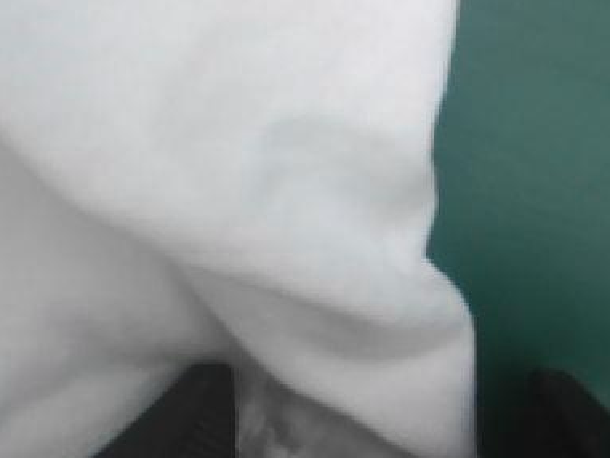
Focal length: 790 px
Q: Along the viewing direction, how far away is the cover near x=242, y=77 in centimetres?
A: 10.7
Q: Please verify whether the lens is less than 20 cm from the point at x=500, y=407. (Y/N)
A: Y
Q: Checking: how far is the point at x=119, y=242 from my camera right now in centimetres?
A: 11.8
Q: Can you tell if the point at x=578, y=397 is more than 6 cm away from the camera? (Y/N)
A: Y
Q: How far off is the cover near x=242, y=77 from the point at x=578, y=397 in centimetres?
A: 6.3
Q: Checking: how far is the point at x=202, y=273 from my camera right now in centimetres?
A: 11.0
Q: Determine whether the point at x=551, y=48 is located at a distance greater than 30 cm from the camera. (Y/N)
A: N
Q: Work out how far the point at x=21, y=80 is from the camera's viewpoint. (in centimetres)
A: 10.7
